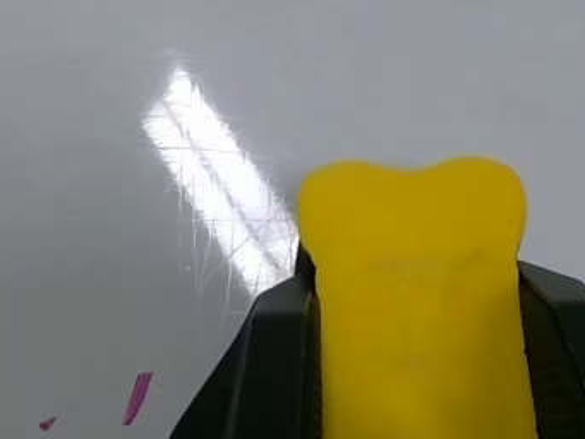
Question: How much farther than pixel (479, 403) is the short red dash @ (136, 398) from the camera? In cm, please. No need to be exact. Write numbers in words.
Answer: three centimetres

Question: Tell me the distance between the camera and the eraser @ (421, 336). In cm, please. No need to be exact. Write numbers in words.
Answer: eight centimetres

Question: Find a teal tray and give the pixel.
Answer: not in view

